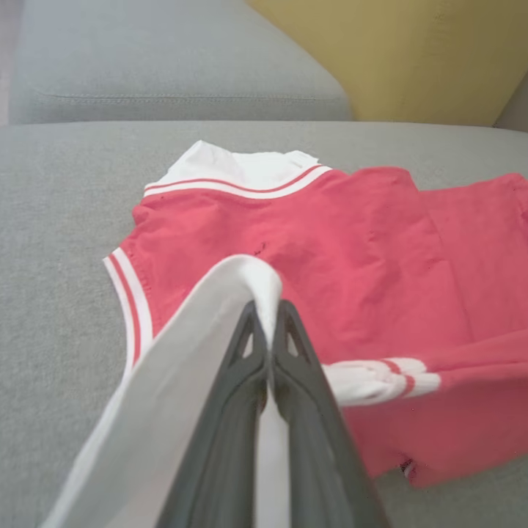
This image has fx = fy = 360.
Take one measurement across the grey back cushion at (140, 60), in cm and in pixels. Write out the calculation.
Physical span ≈ 53.1 cm
Endpoints: (14, 62), (314, 59)
Span in pixels = √((314 − 14)² + (62 − 59)²) = 300 px
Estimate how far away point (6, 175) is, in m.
0.277
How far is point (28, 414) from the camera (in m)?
0.167
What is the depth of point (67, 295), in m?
0.211
